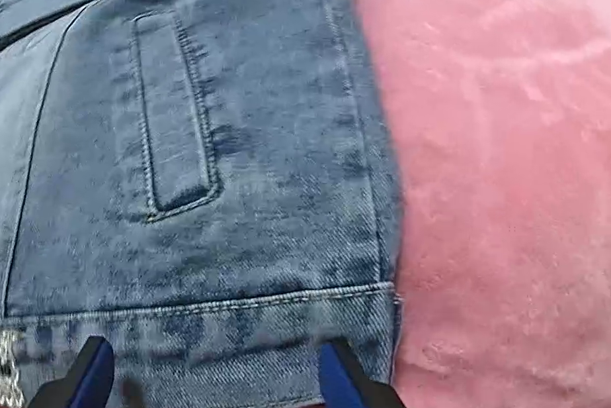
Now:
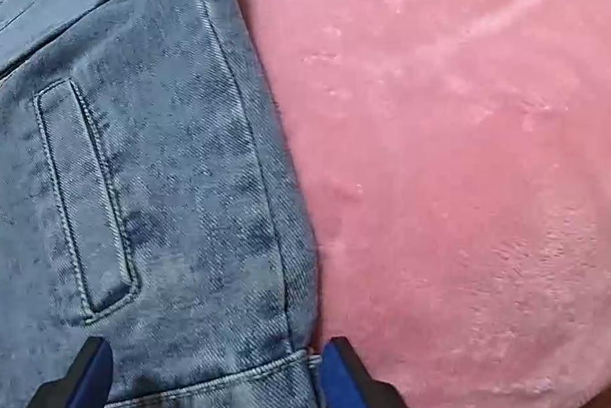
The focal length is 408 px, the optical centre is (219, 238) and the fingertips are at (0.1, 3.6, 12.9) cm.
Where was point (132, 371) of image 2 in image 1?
[193, 275]
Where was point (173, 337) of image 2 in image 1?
[248, 245]
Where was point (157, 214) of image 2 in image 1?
[250, 130]
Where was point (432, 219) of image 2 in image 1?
[507, 189]
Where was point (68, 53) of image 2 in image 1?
out of view
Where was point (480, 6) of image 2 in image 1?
[555, 43]
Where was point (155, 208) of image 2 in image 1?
[248, 126]
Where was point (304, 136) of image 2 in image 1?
[400, 99]
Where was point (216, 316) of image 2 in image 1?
[301, 232]
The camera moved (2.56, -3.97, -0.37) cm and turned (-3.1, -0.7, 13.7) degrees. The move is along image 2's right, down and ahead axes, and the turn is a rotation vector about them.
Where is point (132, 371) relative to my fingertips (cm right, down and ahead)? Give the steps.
Same point in image 1: (193, 275)
Lens distortion: small
Without the rotation = (193, 275) rotated by (3.1, 0.7, -13.7) degrees = (205, 258)
Disparity in y = 258 − 371 = -113 px
Pixels from centre = 258 − 238 = 20 px
Depth = (focal length × move down − pixels from centre × move ahead) / disparity = (408 × (-3.97) − 20 × (-0.37)) / (-113) = (-1619.76 − (-7.4)) / (-113) = -1612.36 / (-113) = 14.3 cm
Right of the camera ≈ -3.2 cm
Down from the camera ≈ 4.9 cm
Offset = (right, down, depth) − fingertips = (-3.2, 4.9, 14.3) − (0.1, 3.6, 12.9) = (-3.3, 1.3, 1.4) cm
Between the fingers? maybe
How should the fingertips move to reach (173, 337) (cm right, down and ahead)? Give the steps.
Same point in image 1: (248, 245)
Lens distortion: small
Without the rotation = (248, 245) rotated by (3.1, 0.7, -13.7) degrees = (251, 215)
Disparity in y = 215 − 337 = -122 px
Pixels from centre = 215 − 238 = -23 px
Depth = (focal length × move down − pixels from centre × move ahead) / disparity = (408 × (-3.97) − (-23) × (-0.37)) / (-122) = (-1619.76 − 8.51) / (-122) = -1628.27 / (-122) = 13.3 cm
Right of the camera = (x − centre x) × depth / focal length = (173 − 219) × 13.3 / 408 = -1.5 cm
Down from the camera = (y − centre y) × depth / focal length = (337 − 238) × 13.3 / 408 = 3.2 cm
Offset = (right, down, depth) − fingertips = (-1.5, 3.2, 13.3) − (0.1, 3.6, 12.9) = (-1.6, -0.4, 0.4) cm
Between the fingers? maybe
